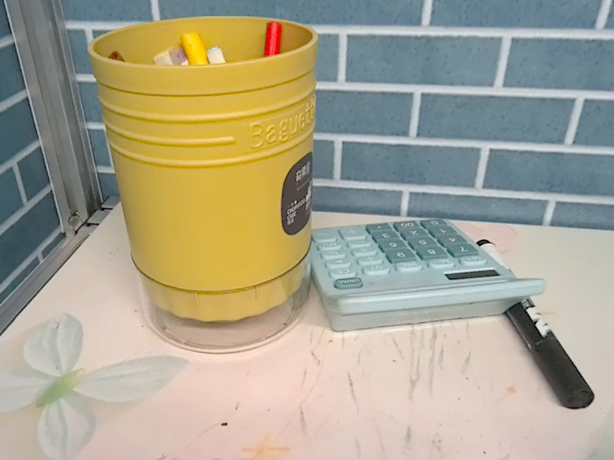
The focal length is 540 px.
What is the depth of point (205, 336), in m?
0.31
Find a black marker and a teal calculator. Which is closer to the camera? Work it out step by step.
Black marker: at (546, 340), depth ≈ 30.3 cm
Teal calculator: at (417, 270), depth ≈ 33.9 cm
Compare the depths: 30.3 < 33.9
Answer: black marker
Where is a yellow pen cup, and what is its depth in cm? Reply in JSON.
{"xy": [210, 185], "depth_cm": 26.5}
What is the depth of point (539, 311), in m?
0.34
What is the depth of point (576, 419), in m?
0.27
